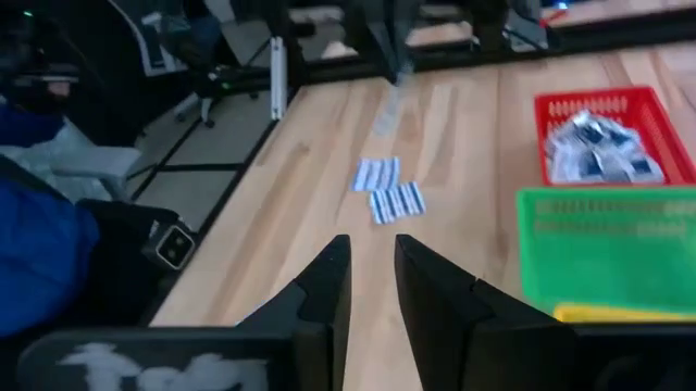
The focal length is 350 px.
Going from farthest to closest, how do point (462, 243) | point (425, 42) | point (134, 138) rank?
point (134, 138) → point (425, 42) → point (462, 243)

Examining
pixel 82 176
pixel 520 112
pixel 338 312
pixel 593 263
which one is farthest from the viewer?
pixel 82 176

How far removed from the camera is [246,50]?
3.433 meters

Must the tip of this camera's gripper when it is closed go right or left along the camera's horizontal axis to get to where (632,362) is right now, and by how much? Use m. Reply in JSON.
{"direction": "right", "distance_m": 0.019}

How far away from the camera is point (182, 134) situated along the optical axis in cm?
266.7

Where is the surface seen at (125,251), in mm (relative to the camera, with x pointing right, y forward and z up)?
(-543, 864, -143)

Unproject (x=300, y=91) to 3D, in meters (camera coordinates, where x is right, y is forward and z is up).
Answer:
(-0.093, 0.717, 0.206)

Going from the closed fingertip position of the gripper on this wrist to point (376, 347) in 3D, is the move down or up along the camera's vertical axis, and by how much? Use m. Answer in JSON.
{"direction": "down", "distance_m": 0.122}

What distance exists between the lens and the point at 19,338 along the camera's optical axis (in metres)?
0.715

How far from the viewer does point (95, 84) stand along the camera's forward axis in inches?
92.66

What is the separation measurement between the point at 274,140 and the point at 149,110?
2629mm

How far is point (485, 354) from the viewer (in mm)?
54

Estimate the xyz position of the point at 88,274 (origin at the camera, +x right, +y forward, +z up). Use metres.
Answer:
(-0.593, 0.806, -0.186)

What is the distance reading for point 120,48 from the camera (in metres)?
2.425

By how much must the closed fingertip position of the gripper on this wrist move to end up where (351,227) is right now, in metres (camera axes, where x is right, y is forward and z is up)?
(-0.004, 0.320, -0.023)

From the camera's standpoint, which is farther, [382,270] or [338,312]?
[382,270]

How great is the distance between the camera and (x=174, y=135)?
2.687m

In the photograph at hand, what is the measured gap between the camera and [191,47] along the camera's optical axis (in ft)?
2.460

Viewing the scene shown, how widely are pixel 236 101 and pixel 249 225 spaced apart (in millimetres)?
2546

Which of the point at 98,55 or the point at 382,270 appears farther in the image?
the point at 98,55

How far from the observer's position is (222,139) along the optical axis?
242.7cm

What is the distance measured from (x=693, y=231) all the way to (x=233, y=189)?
0.536 metres

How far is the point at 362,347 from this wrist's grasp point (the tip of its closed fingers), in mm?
250

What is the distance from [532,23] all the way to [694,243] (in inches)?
15.95

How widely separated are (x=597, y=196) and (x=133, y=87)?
3.005 meters

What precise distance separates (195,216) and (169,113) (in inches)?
56.39

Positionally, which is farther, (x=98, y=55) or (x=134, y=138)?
(x=134, y=138)
